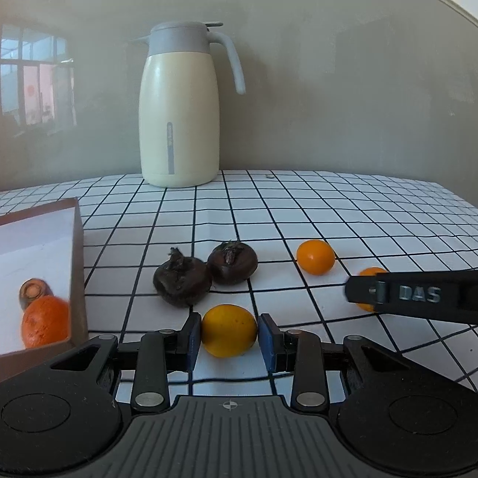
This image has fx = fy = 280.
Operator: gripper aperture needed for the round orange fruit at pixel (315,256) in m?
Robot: 0.033 meters.
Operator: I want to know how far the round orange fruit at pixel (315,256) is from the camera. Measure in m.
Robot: 0.218 meters.
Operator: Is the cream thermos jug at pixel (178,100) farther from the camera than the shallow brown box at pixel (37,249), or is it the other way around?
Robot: The cream thermos jug.
